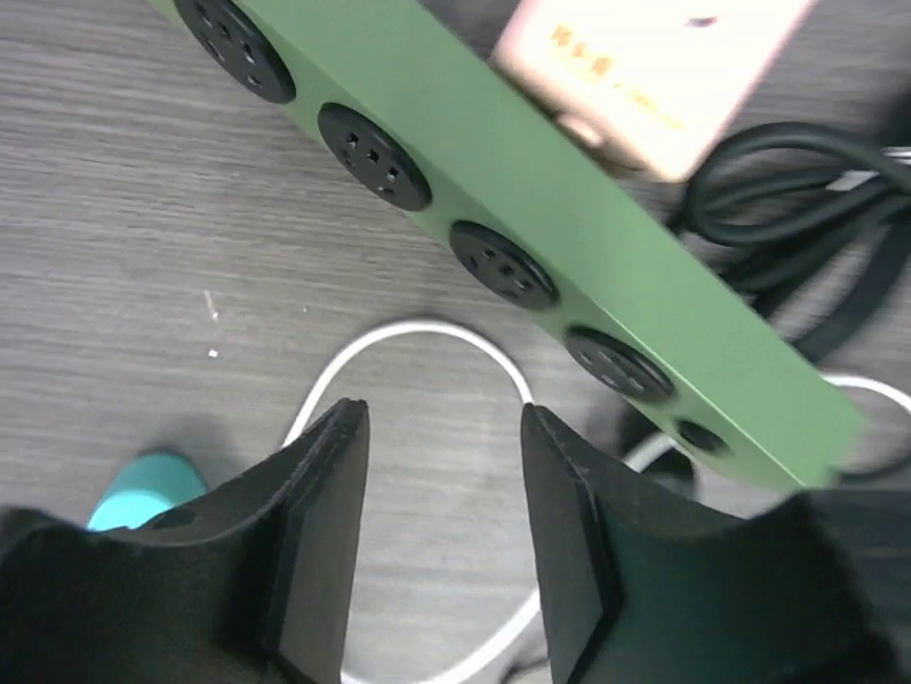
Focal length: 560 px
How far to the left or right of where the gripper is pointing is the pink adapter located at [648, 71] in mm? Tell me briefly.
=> About 47 mm right.
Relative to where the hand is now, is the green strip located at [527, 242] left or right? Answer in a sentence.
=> It's right for the green strip located at [527, 242].
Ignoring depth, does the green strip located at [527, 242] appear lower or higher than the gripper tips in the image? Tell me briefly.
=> In the image, the green strip located at [527, 242] appears higher than the gripper tips.
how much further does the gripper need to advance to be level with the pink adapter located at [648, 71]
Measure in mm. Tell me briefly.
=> Something like 45 mm.
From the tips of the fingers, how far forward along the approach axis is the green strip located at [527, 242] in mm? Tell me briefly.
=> 22 mm ahead.
